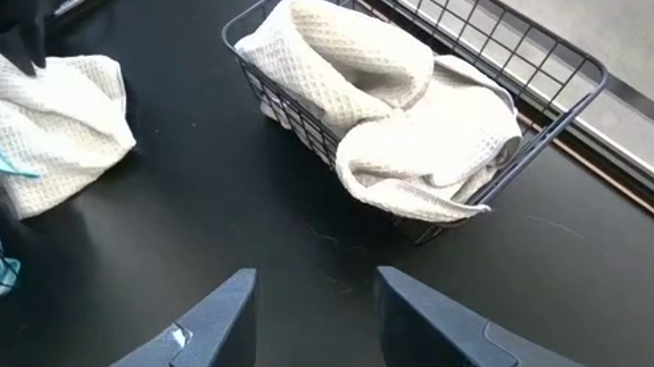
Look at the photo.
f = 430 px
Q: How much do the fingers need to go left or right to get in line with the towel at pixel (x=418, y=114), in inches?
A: Right by 4.2 in.
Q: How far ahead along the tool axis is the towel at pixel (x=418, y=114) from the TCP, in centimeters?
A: ~29.7 cm.
